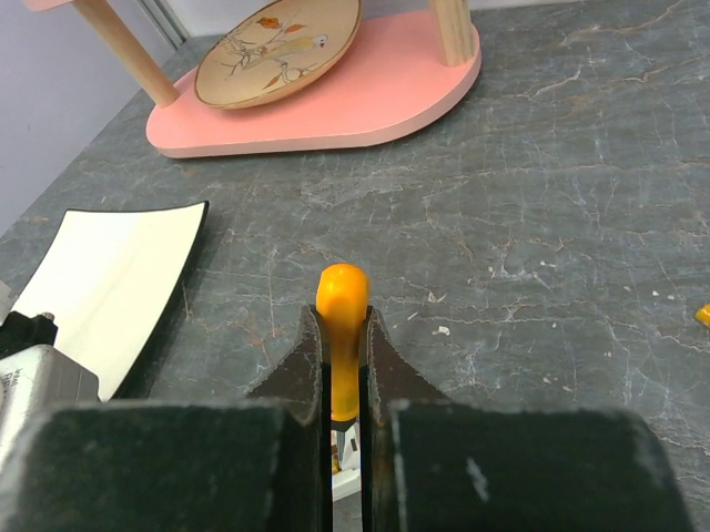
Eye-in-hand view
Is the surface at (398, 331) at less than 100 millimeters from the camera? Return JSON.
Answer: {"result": false}
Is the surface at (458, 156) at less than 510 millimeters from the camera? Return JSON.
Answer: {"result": true}
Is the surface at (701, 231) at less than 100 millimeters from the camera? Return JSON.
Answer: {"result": false}
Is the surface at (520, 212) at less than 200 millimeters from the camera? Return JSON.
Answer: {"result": false}
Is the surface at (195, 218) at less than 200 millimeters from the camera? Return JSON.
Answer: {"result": false}
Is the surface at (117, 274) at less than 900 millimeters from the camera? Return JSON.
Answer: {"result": true}
